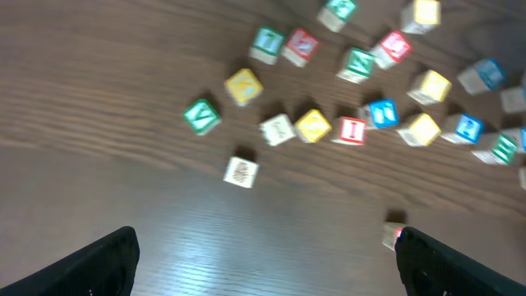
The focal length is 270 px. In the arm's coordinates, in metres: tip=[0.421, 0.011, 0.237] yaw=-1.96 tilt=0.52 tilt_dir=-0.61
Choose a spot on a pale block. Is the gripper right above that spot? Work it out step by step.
Pale block: at (242, 168)
Going straight down, the gripper lands at: (240, 186)
Gap right in the image ≈ 0.001 m
Gap up in the image ≈ 0.020 m
Image right, in the arm's axes = (cos(yaw), sin(yaw)) = (cos(-1.96), sin(-1.96)) = (-0.379, -0.925)
Image up, in the arm's axes = (-sin(yaw), cos(yaw)) = (0.925, -0.379)
Move = gap right · image right + gap up · image up = 0.001 · (-0.379, -0.925) + 0.020 · (0.925, -0.379) = (0.018, -0.009) m
Goal = tip + move = (0.421, 0.011) + (0.018, -0.009) = (0.439, 0.002) m
Length of the move = √(0.018² + (-0.009)²) = 0.02012 m
Lined up (within 0.02 m)? 0.02012 ≥ 0.02, so no
